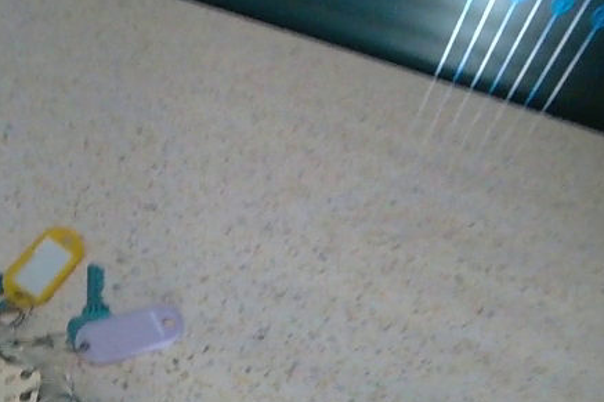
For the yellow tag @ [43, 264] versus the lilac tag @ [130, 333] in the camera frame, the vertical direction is up.
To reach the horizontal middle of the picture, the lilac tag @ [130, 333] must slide right.
